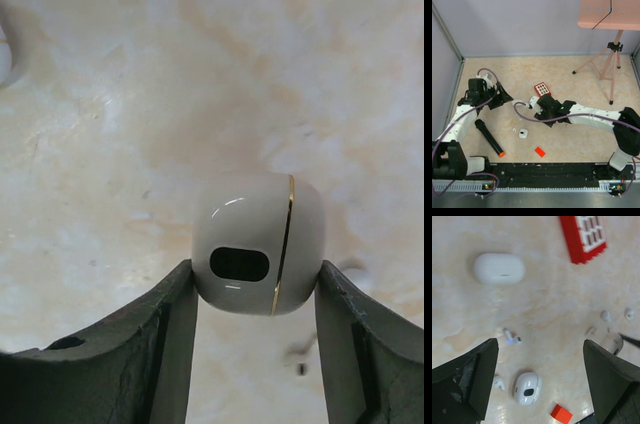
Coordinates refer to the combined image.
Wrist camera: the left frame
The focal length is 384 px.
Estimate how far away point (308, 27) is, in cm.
18.4
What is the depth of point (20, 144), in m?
0.172
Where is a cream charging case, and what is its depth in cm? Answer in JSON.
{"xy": [247, 221], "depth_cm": 11.4}
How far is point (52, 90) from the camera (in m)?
0.168
